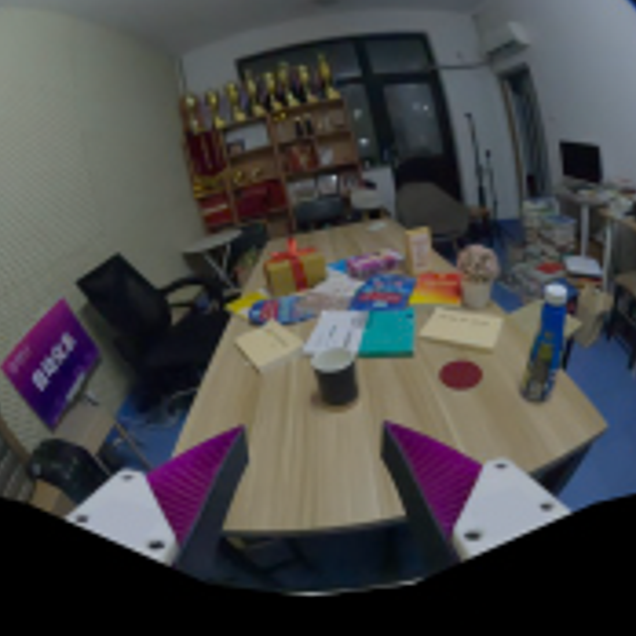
how far the cluttered table located at <341, 447> from the spot at <546, 257>
Answer in a sentence.
=> Taking depth into account, the cluttered table located at <341, 447> and the spot at <546, 257> are 7.9 ft apart.
Given the spot at <546, 257> and the cluttered table located at <341, 447>, return the one farther from the camera. Answer in a sentence.
=> Out of the spot at <546, 257> and the cluttered table located at <341, 447>, the one further from the camera is the spot at <546, 257>.
What's the z-distance of the blue-capped bottle located at <550, 338> from the camera? Answer in a sentence.
=> In camera coordinates, the blue-capped bottle located at <550, 338> has a depth of 1.4 ft.
